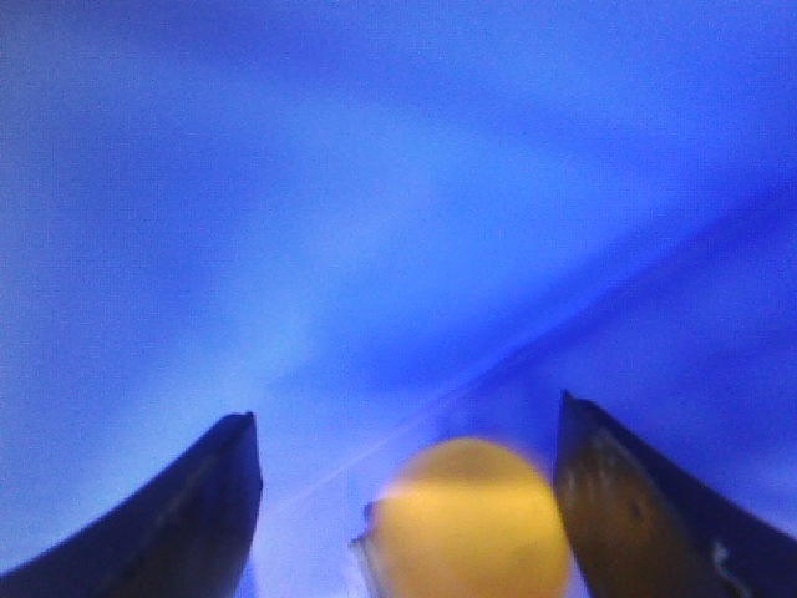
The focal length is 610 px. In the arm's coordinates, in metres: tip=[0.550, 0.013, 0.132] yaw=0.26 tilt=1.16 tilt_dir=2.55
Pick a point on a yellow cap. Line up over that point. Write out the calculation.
Yellow cap: pixel (472, 513)
Spot straight below the gripper: (519, 462)
Offset right in the image ≈ -0.006 m
Offset up in the image ≈ -0.010 m
Image right, in the arm's axes = (cos(yaw), sin(yaw)) = (cos(0.26), sin(0.26)) = (0.966, 0.257)
Image up, in the arm's axes = (-sin(yaw), cos(yaw)) = (-0.257, 0.966)
Move = offset right × image right + offset up × image up = -0.006 × (0.966, 0.257) + (-0.010) × (-0.257, 0.966) = (-0.003, -0.011) m
Goal = tip + move = (0.550, 0.013) + (-0.003, -0.011) = (0.547, 0.002) m
Distance to move = √((-0.003)² + (-0.011)²) = 0.011 m
Lined up before moving (within 0.02 m)? 0.011 < 0.02, so yes
